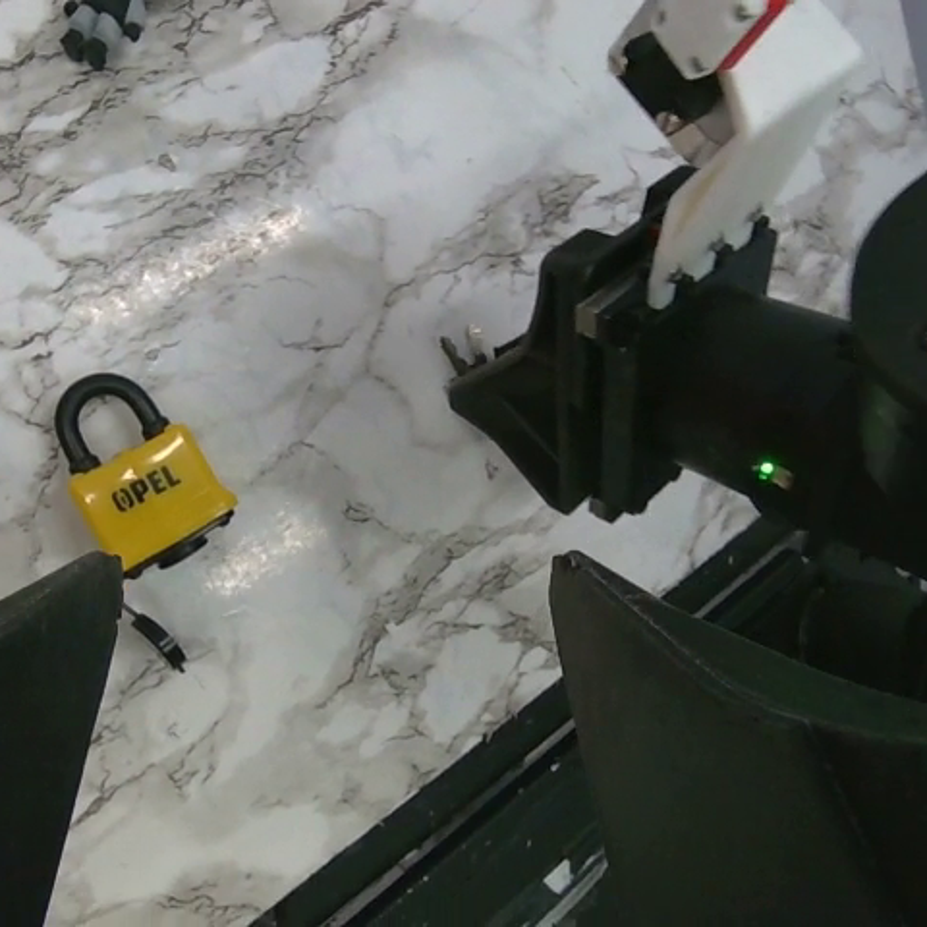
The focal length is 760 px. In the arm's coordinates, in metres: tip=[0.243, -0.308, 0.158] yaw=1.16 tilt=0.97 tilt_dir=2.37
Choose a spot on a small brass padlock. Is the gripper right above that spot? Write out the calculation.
Small brass padlock: at (149, 503)
Spot straight below the gripper: (191, 532)
Offset right in the image ≈ -0.013 m
Offset up in the image ≈ 0.010 m
Image right, in the arm's axes = (cos(yaw), sin(yaw)) = (cos(1.16), sin(1.16)) = (0.399, 0.917)
Image up, in the arm's axes = (-sin(yaw), cos(yaw)) = (-0.917, 0.399)
Move = offset right * image right + offset up * image up = -0.013 * (0.399, 0.917) + 0.010 * (-0.917, 0.399) = (-0.014, -0.008) m
Goal = tip + move = (0.243, -0.308) + (-0.014, -0.008) = (0.229, -0.316) m
Length of the move = sqrt((-0.014)^2 + (-0.008)^2) = 0.016 m
Lined up (within 0.02 m)? 0.016 < 0.02, so yes
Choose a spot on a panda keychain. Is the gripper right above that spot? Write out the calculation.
Panda keychain: at (80, 47)
Spot straight below the gripper: (191, 532)
Offset right in the image ≈ -0.033 m
Offset up in the image ≈ 0.161 m
Image right, in the arm's axes = (cos(yaw), sin(yaw)) = (cos(1.16), sin(1.16)) = (0.399, 0.917)
Image up, in the arm's axes = (-sin(yaw), cos(yaw)) = (-0.917, 0.399)
Move = offset right * image right + offset up * image up = -0.033 * (0.399, 0.917) + 0.161 * (-0.917, 0.399) = (-0.161, 0.034) m
Goal = tip + move = (0.243, -0.308) + (-0.161, 0.034) = (0.082, -0.274) m
Length of the move = sqrt((-0.161)^2 + 0.034^2) = 0.165 m
Lined up (within 0.02 m)? 0.165 >= 0.02, so no
